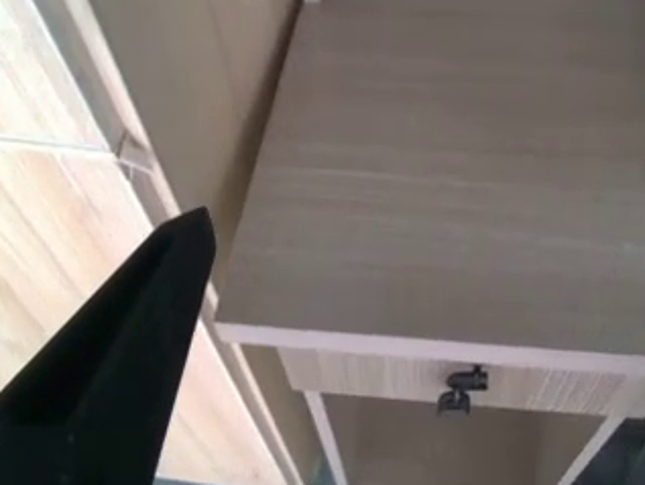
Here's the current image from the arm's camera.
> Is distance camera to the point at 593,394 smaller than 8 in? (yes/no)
no
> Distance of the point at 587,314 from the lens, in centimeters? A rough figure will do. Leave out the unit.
40
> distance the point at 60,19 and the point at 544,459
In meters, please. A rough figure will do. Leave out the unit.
0.77
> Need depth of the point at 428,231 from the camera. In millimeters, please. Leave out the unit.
448
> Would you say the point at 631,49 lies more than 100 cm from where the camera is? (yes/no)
no
